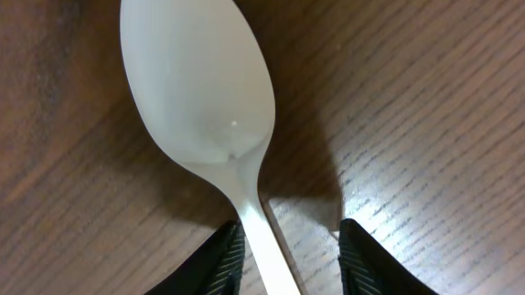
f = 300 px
Input: In the approach direction, what's the distance between the fingertips and the spoon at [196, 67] (centimeters)?
Output: 0.7 cm.
Input: how far left-right is the spoon relative to the hand
Report lengths in centimeters.
Output: Left: 2.4 cm.
